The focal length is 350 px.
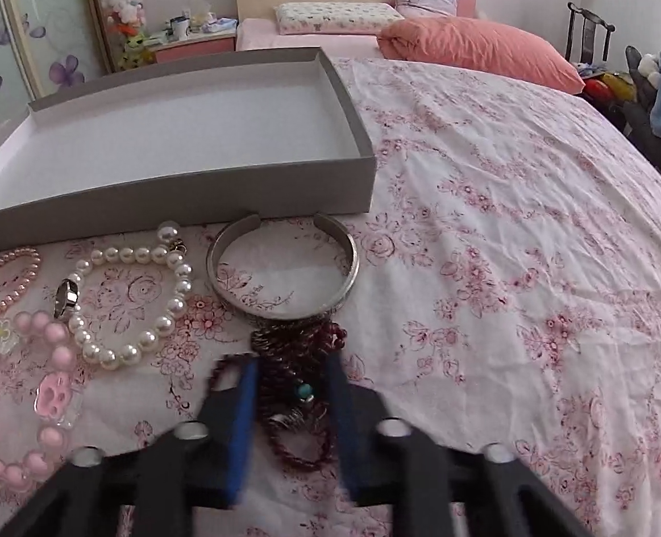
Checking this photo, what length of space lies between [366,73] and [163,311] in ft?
1.029

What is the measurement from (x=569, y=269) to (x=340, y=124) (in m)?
0.171

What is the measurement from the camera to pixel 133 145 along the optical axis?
0.223m

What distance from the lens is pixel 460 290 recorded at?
15.4cm

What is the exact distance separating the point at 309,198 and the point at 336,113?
0.098 metres

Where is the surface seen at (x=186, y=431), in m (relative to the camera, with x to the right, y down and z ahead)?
(-0.033, 0.038, 0.071)

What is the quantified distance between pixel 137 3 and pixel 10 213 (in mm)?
2082

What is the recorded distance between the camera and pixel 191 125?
239 mm

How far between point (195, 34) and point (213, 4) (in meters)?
0.321

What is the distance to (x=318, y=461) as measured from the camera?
105 mm

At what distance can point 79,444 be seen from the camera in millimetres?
97

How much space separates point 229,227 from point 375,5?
81.56 inches

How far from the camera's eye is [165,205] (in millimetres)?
156

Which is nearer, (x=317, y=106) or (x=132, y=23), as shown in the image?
(x=317, y=106)

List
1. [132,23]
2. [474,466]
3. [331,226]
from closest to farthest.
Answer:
[474,466]
[331,226]
[132,23]

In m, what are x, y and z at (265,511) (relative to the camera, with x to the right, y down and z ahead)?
(-0.019, 0.079, 0.093)

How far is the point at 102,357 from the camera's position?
116 mm

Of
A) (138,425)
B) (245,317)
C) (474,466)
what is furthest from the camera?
(245,317)

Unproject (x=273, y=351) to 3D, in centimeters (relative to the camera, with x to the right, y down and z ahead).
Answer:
(-2.1, 3.1, 12.6)

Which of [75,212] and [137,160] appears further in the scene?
[137,160]

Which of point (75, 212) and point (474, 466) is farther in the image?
point (75, 212)

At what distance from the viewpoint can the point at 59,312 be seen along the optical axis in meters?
0.126

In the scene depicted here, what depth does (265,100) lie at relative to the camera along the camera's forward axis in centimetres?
26.6
